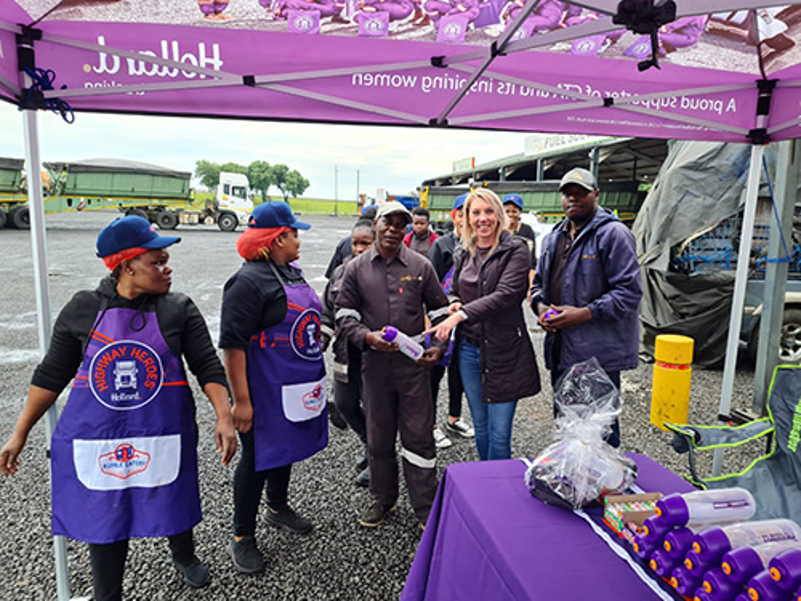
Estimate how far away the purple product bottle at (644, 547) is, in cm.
129.0
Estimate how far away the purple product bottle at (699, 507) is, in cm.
131.4
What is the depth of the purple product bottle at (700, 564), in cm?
114.7
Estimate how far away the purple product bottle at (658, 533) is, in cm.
126.8
